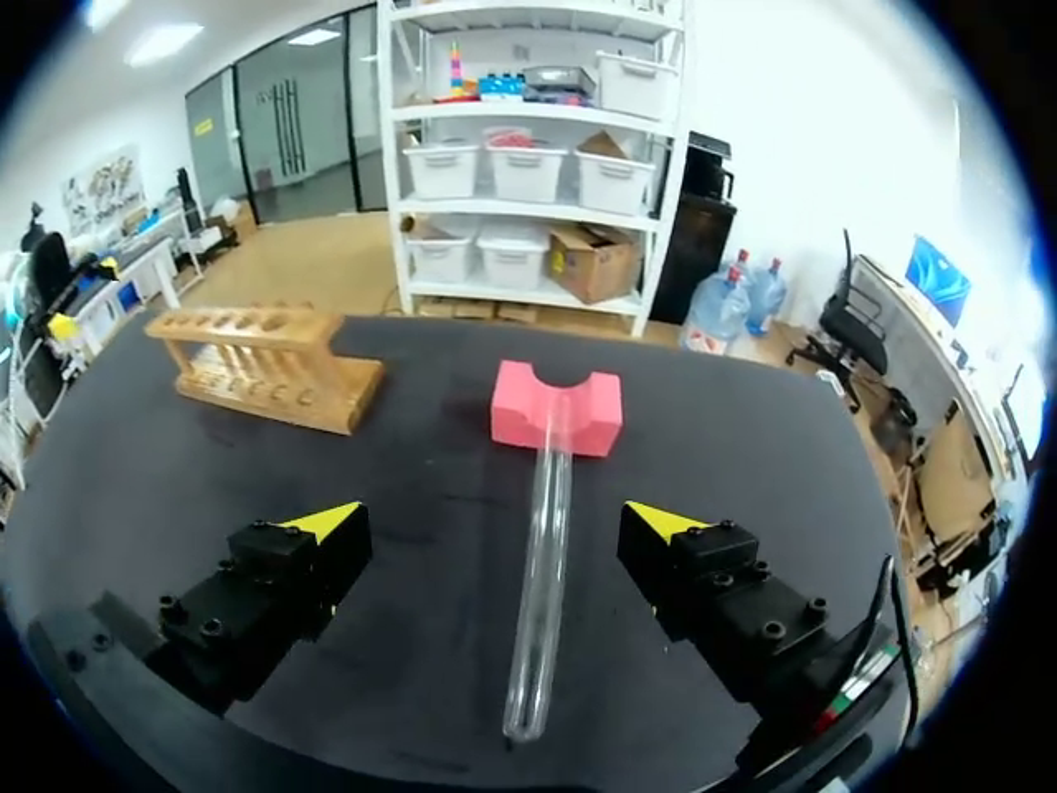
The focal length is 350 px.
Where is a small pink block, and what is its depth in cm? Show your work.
Position in the image: (522, 400)
Opposite edges: (492, 400), (621, 418)
Apparent span = √((621 - 492)² + (418 - 400)²) = 130 px
Actual span ≈ 8.1 cm
Depth = focal length · actual span / apparent span = 350 · 8.1 / 130 = 21.8 cm
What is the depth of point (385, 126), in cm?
104.6
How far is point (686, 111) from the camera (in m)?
0.841
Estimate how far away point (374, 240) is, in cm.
246.5
